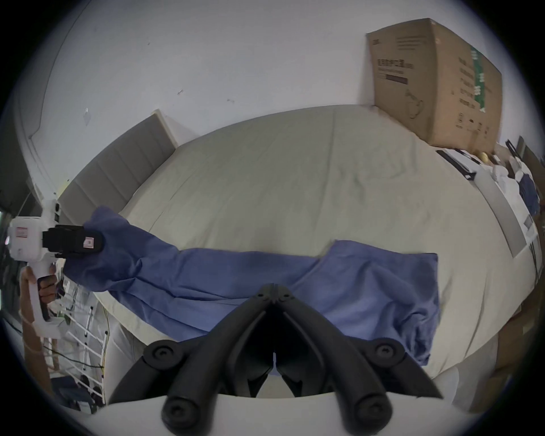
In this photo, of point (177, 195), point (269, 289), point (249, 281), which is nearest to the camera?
point (269, 289)

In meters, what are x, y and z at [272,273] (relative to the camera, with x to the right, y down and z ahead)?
(0.000, 0.080, 0.225)

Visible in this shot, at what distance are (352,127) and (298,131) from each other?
0.696 ft

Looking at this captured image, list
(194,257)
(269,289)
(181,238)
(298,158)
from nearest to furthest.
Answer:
(269,289) → (194,257) → (181,238) → (298,158)

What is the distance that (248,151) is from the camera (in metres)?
0.549

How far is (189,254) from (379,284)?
319 millimetres

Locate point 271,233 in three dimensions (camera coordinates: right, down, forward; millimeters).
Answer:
(-1, 27, 288)

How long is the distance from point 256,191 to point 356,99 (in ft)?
3.128

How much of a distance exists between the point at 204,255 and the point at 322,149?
0.417 m

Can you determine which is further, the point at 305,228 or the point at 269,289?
the point at 305,228

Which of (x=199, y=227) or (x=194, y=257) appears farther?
(x=199, y=227)

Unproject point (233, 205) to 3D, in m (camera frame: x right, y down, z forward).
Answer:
(-0.090, -0.029, 0.366)

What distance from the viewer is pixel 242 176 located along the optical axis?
441mm

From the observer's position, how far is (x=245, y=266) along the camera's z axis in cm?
24.3

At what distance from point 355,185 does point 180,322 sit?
0.421 m

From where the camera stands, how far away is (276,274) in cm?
22.2

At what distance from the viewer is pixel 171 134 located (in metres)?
1.028

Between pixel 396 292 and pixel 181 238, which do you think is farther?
pixel 181 238

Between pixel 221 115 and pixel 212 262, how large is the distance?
3.501 feet

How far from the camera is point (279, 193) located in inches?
13.84

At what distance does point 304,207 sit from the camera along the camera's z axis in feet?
1.004

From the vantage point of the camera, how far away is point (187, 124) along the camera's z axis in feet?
3.232

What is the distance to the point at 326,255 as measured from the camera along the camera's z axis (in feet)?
0.733
